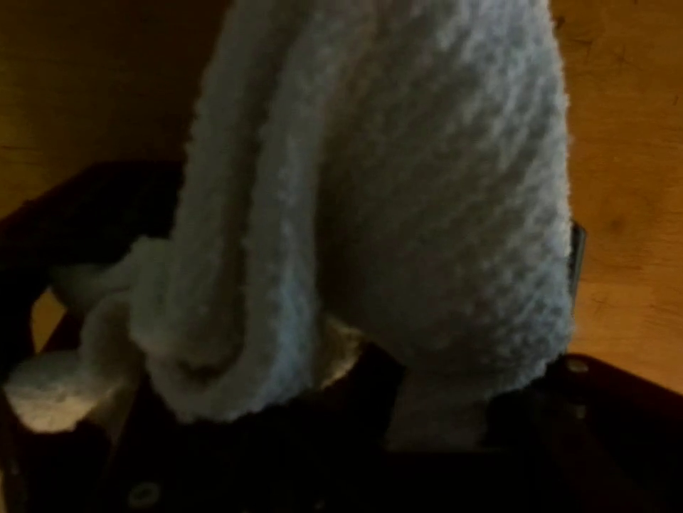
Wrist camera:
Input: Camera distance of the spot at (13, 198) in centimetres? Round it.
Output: About 22 cm.
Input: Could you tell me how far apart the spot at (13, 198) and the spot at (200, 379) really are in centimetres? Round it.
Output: About 17 cm.
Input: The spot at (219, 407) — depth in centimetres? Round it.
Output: About 10 cm.
